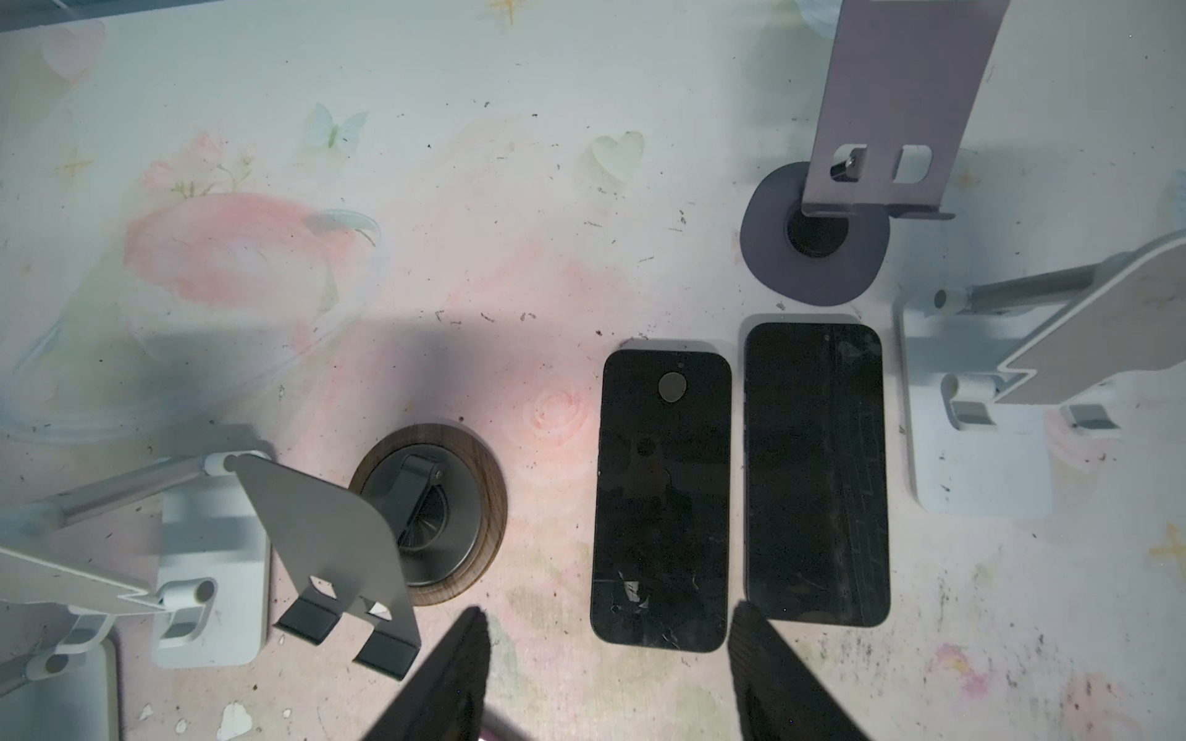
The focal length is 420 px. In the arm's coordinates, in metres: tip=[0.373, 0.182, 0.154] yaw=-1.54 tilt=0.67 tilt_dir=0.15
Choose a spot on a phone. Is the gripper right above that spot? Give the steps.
Phone: pixel (661, 528)
Going straight down, the gripper lands at: (622, 535)
Error right in the picture ≈ 0.021 m
Error up in the picture ≈ 0.003 m
Picture right, in the arm's axes = (cos(yaw), sin(yaw)) = (cos(-1.54), sin(-1.54)) = (0.031, -1.000)
Picture up, in the arm's axes = (-sin(yaw), cos(yaw)) = (1.000, 0.031)
Move = error right × picture right + error up × picture up = 0.021 × (0.031, -1.000) + 0.003 × (1.000, 0.031) = (0.004, -0.021) m
New position = tip + move = (0.373, 0.182) + (0.004, -0.021) = (0.377, 0.161) m
Length of the move = √(0.004² + (-0.021)²) = 0.021 m
Lined up (within 0.02 m)? 0.021 ≥ 0.02, so no
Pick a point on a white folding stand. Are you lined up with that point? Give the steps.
White folding stand: pixel (1019, 348)
Going straight down, the gripper lands at: (622, 535)
Error right in the picture ≈ 0.156 m
Error up in the picture ≈ 0.077 m
Picture right, in the arm's axes = (cos(yaw), sin(yaw)) = (cos(-1.54), sin(-1.54)) = (0.031, -1.000)
Picture up, in the arm's axes = (-sin(yaw), cos(yaw)) = (1.000, 0.031)
Move = error right × picture right + error up × picture up = 0.156 × (0.031, -1.000) + 0.077 × (1.000, 0.031) = (0.082, -0.154) m
New position = tip + move = (0.373, 0.182) + (0.082, -0.154) = (0.455, 0.028) m
Length of the move = √(0.082² + (-0.154)²) = 0.174 m
Lined up (within 0.02 m)? 0.174 ≥ 0.02, so no
